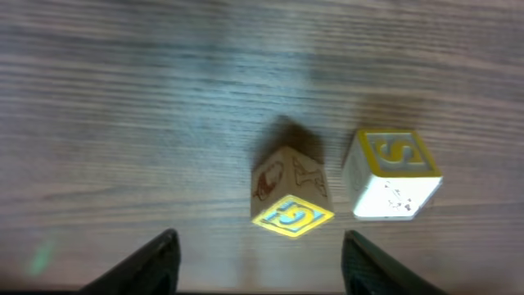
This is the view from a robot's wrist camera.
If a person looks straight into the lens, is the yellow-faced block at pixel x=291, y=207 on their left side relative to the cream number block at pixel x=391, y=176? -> no
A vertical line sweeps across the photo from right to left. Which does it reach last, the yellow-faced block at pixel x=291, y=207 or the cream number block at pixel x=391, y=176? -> the yellow-faced block
